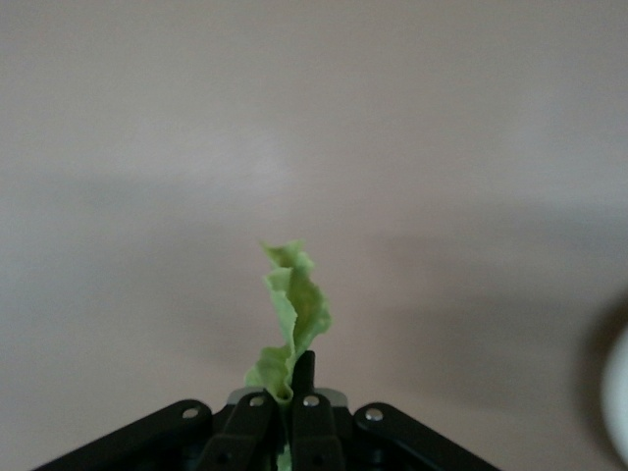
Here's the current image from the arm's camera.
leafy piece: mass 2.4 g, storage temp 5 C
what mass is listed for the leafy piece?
2.4 g
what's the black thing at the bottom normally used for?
It's used for gripping and picking up objects.
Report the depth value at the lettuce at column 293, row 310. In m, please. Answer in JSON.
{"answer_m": 0.153}
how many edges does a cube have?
12 edges
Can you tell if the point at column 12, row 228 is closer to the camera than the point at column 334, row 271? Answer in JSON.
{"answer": false}
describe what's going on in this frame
A black gripper at the bottom of the frame has a crinkled green leafy piece between its jaws. Behind it is a plain, slightly shiny pale surface with soft shadows. Part of a white rounded object shows at the right edge.
